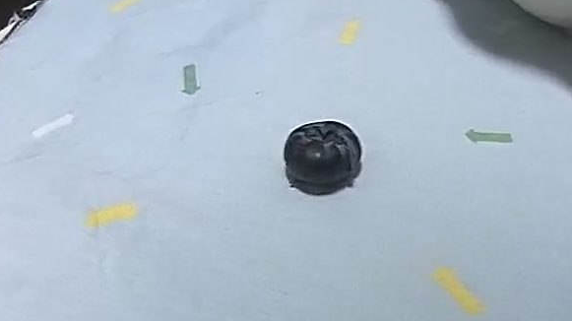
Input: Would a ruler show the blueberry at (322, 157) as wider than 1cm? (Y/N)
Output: Y
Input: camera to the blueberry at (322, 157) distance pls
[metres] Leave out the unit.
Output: 0.163
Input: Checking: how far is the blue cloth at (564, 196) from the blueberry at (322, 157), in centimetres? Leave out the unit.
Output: 7.2
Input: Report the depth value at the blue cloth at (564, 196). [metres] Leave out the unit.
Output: 0.171
